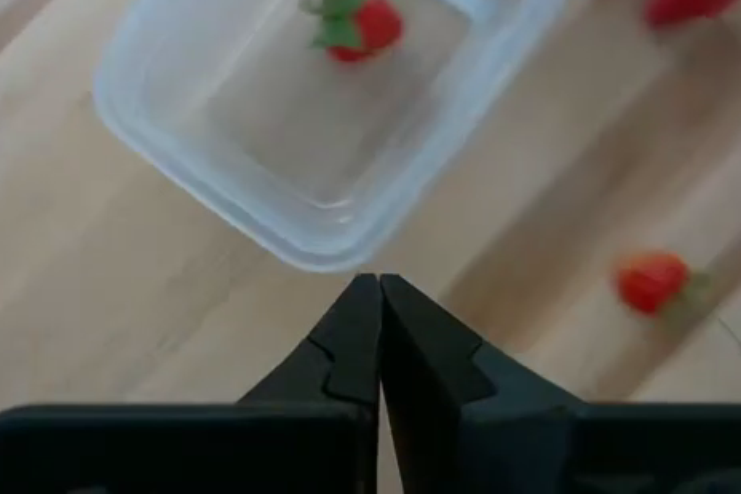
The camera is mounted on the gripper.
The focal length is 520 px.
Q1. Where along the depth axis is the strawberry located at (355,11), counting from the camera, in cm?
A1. roughly 20.0 cm

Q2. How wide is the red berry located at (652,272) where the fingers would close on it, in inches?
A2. roughly 1.1 in

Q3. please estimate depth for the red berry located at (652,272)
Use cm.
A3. roughly 20.6 cm

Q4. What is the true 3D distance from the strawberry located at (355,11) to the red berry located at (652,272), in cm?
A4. roughly 15.7 cm

